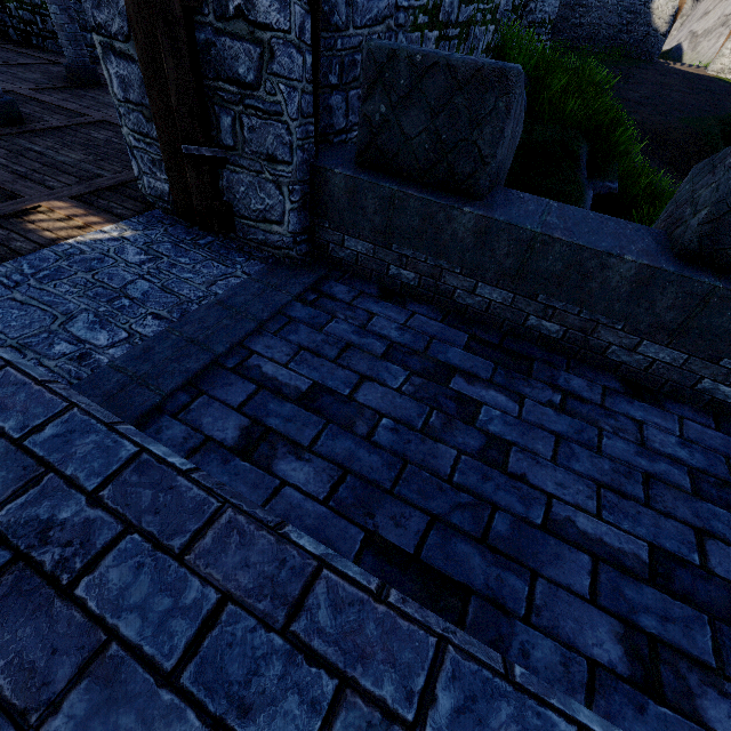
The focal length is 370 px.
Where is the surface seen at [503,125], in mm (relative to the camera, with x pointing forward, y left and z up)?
(3002, -1130, 1975)

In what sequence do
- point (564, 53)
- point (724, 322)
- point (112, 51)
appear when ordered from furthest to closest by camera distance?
point (564, 53) > point (112, 51) > point (724, 322)

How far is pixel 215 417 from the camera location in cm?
264

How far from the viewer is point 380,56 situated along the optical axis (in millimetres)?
3104

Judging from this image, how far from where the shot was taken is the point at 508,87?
111 inches

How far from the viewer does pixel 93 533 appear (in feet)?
3.56

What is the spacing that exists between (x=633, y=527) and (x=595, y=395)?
119 centimetres

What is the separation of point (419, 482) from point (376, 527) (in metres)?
0.42

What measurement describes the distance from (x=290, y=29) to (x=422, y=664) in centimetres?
395

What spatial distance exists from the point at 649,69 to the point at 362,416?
101 feet

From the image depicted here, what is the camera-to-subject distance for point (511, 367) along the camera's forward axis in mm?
3414

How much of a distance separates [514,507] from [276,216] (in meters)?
3.48

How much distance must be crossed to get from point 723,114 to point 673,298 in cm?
2130

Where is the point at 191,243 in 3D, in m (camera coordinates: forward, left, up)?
(4.26, 2.03, 1.42)

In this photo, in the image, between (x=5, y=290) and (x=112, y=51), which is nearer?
(x=5, y=290)

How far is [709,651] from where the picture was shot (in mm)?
1928

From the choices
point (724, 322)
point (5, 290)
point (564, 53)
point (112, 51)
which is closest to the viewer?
point (724, 322)

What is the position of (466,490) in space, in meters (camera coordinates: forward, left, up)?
(2.46, -0.68, -0.84)

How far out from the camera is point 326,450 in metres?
2.53

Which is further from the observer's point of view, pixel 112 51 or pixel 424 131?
pixel 112 51

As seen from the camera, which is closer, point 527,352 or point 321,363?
point 321,363

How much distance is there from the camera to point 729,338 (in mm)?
2887

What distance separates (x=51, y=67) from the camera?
1037 cm
